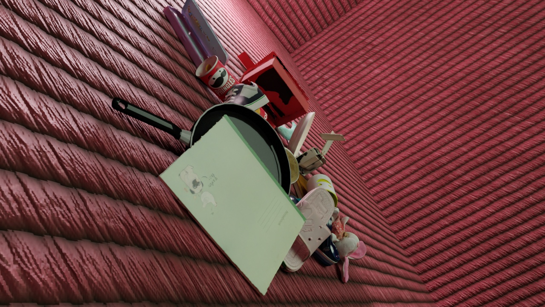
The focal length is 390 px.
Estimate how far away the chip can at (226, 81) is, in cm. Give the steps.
Edge pixels: (211, 56), (267, 120)
True size across the line of sight ≈ 22.3 cm
Size in pixels = √((267 - 211)² + (120 - 56)²) = 85 px
Distance = focal length · true size / size in pixels = 390 · 22.3 / 85 = 102.3 cm
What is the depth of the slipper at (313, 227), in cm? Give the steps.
Edge pixels: (317, 187), (297, 270)
True size across the line of sight ≈ 18.0 cm
Size in pixels = √((317 - 297)² + (270 - 187)²) = 85 px
Distance = focal length · true size / size in pixels = 390 · 18.0 / 85 = 82.6 cm
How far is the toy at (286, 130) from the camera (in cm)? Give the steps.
Edge pixels: (293, 121), (281, 135)
True size across the line of sight ≈ 6.8 cm
Size in pixels = √((293 - 281)² + (135 - 121)²) = 18 px
Distance = focal length · true size / size in pixels = 390 · 6.8 / 18 = 147.3 cm
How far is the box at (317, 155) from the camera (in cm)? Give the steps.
Edge pixels: (340, 134), (301, 174)
True size across the line of sight ≈ 18.9 cm
Size in pixels = √((340 - 301)² + (174 - 134)²) = 56 px
Distance = focal length · true size / size in pixels = 390 · 18.9 / 56 = 131.6 cm
